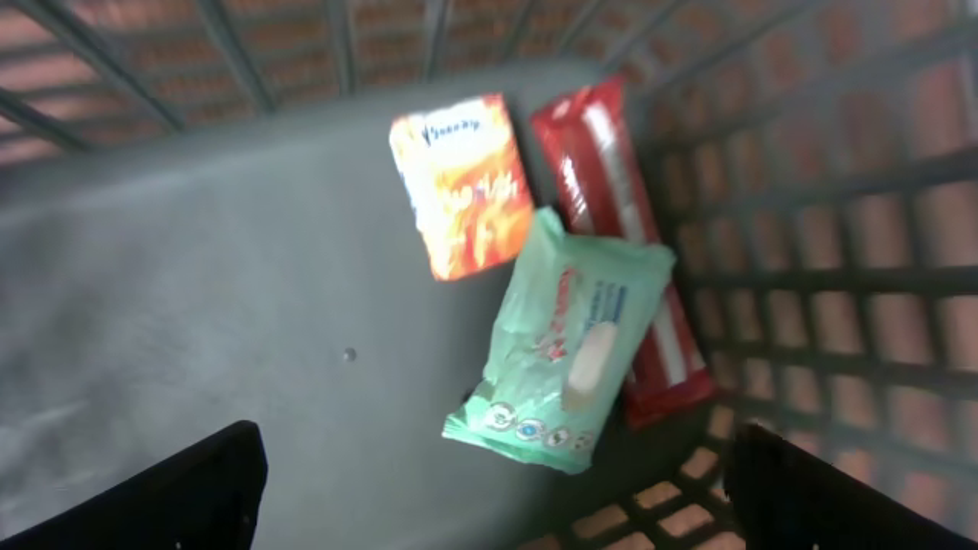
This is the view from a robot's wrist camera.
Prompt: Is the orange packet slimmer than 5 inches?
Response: Yes

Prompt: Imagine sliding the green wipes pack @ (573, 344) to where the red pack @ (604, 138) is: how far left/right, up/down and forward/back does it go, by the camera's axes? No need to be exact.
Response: Right 1 inch; up 4 inches; forward 1 inch

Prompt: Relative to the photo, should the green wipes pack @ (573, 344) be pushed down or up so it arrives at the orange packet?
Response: Up

